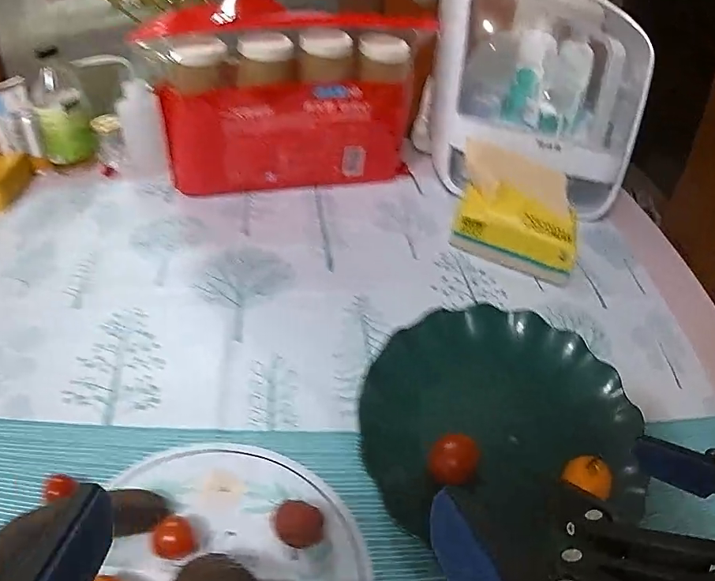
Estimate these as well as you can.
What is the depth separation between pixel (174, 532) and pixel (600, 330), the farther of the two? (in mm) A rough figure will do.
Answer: ~208 millimetres
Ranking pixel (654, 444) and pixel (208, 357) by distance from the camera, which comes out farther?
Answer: pixel (208, 357)
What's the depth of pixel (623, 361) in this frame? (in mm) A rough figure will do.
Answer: ~425 millimetres
